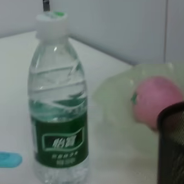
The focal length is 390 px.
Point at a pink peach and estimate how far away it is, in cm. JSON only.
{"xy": [155, 101], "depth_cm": 47.5}
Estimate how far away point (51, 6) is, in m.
0.927
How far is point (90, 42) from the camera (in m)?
0.823
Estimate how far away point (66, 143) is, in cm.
38.2
